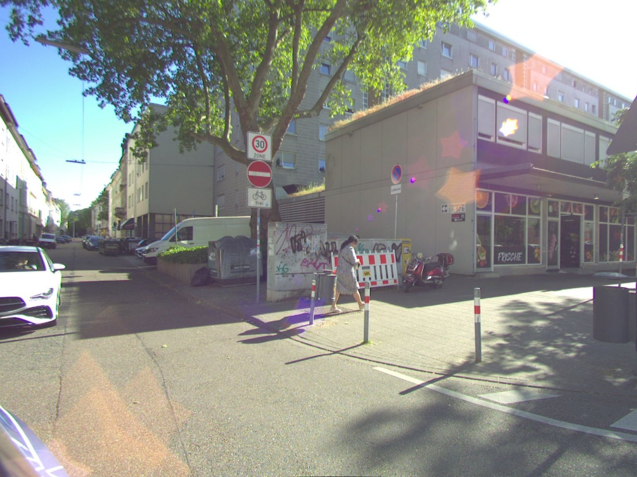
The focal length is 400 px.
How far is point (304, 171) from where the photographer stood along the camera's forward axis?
108 feet

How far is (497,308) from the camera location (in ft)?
29.1

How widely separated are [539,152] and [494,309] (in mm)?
10484

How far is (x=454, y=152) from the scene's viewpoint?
14471mm

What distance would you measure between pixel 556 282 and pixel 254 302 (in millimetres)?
10966

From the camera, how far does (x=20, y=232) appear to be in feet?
169

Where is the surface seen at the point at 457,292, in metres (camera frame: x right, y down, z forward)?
(4.04, 1.53, 11.37)

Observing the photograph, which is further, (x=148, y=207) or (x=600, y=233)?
(x=148, y=207)

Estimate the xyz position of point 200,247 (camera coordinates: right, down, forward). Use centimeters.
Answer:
(-620, 45, 2129)

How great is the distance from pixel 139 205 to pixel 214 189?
9.70 m

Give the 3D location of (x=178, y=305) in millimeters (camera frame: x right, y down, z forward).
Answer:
(-3737, 1755, 10834)

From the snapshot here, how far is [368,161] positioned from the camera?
19.0 meters

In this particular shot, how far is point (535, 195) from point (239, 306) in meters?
12.5

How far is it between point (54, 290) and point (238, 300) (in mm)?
4686

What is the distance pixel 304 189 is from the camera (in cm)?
2764

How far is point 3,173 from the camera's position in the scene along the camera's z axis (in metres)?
38.9

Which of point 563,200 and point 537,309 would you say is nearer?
point 537,309

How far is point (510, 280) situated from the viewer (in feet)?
48.1

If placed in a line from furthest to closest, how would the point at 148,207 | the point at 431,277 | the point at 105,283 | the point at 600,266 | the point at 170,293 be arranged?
the point at 148,207 → the point at 600,266 → the point at 105,283 → the point at 170,293 → the point at 431,277

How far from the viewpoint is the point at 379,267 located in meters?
10.8

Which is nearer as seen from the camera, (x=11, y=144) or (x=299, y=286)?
(x=299, y=286)

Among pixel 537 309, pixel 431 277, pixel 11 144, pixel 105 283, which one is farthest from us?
pixel 11 144

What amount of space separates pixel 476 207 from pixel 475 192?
541mm
